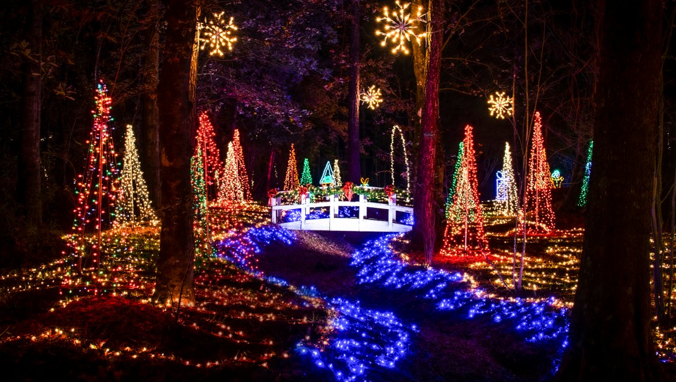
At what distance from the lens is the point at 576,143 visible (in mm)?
8989

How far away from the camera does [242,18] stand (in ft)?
54.0

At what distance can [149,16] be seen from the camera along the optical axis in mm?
6937

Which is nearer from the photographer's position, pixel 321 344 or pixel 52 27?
pixel 321 344

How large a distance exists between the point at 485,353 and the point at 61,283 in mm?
5732

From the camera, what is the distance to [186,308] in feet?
20.3

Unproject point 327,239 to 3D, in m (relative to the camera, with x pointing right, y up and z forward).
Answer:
(-0.34, -1.63, 17.80)

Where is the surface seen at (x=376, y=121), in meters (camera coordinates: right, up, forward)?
(2.30, 4.18, 31.59)

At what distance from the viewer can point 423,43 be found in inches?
526

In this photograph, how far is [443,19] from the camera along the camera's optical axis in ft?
39.2

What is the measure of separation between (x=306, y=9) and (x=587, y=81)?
9817 mm

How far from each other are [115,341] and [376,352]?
2706mm

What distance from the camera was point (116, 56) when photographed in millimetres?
15464

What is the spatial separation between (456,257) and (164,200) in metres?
7.74

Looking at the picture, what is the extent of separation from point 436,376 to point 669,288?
2.77 m

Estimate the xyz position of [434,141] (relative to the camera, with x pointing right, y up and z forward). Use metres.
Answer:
(2.28, 1.18, 12.38)

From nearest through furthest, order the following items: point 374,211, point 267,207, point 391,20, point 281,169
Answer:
point 391,20 → point 267,207 → point 374,211 → point 281,169

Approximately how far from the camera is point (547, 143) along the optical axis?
25.7 meters

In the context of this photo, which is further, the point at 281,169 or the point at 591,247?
the point at 281,169

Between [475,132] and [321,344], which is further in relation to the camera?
[475,132]

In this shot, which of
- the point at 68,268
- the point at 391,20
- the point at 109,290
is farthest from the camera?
the point at 391,20

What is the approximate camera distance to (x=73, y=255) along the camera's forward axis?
828 centimetres

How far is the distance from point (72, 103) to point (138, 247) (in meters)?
9.01
